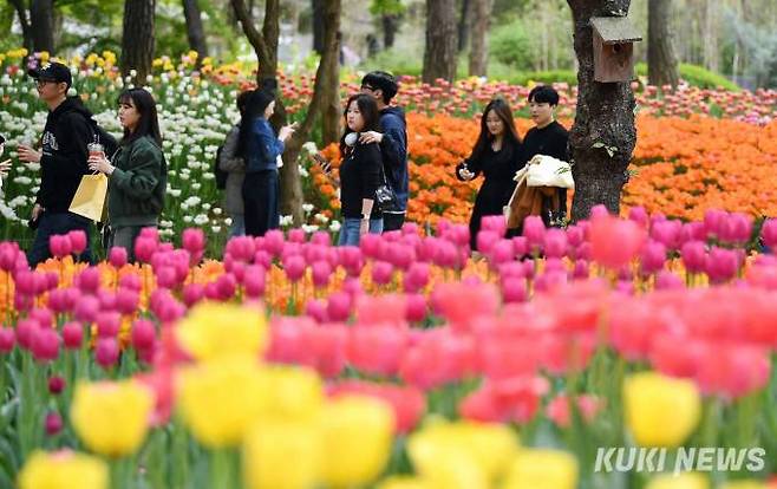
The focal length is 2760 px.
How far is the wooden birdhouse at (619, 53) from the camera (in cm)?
1446.1
